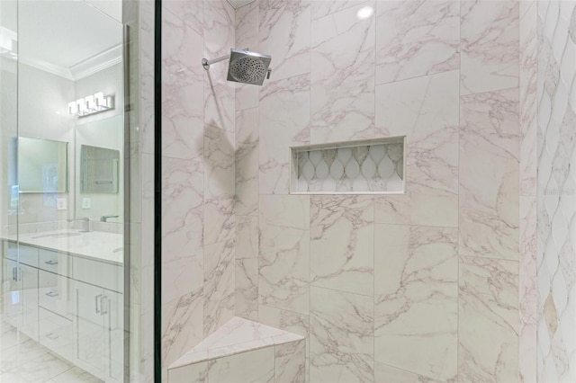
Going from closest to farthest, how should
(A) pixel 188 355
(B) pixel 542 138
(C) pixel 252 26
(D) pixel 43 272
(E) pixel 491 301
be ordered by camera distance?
(D) pixel 43 272, (B) pixel 542 138, (E) pixel 491 301, (A) pixel 188 355, (C) pixel 252 26

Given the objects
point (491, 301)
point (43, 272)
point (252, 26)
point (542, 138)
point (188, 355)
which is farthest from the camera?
point (252, 26)

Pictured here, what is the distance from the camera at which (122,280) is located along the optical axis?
53 centimetres

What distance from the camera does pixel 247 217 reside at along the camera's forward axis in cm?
164

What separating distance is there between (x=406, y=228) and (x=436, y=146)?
0.40 m

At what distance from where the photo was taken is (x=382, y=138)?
1290 millimetres

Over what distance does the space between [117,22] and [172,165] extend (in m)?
0.74

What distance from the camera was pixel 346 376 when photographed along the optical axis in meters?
1.36

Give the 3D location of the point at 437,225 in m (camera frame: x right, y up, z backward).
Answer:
(0.68, -0.15, -1.18)

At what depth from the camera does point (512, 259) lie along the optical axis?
106 cm

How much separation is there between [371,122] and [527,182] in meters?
0.67

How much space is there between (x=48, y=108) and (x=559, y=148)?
52.5 inches

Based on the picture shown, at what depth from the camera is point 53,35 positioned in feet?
1.91

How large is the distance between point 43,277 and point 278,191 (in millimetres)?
1103

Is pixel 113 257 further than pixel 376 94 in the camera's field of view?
No

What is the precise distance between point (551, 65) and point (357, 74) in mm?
727

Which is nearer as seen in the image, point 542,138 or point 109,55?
point 109,55

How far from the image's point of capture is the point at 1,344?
0.51 metres

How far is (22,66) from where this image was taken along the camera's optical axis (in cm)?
53

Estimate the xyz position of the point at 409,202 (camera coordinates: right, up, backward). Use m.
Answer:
(0.58, -0.05, -1.24)

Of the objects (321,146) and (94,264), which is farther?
(321,146)

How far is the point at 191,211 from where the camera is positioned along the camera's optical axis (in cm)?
135

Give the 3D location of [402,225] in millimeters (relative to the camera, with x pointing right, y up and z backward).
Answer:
(546, -161, -1248)
